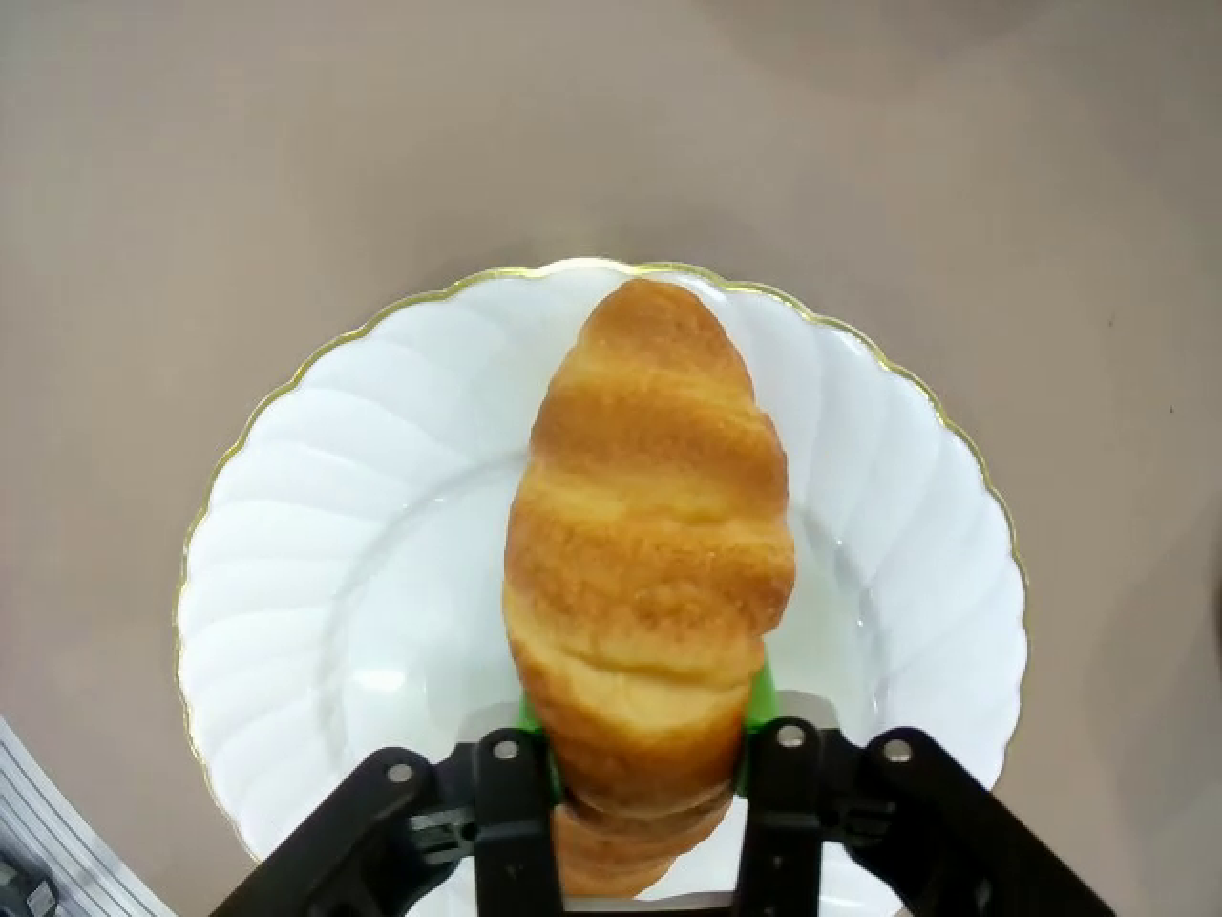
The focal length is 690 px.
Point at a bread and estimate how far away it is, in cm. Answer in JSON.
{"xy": [652, 545], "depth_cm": 10.4}
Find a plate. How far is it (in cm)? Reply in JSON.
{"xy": [337, 616], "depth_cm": 15.4}
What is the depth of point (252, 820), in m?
0.159
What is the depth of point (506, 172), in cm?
14.4
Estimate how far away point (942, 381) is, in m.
0.155
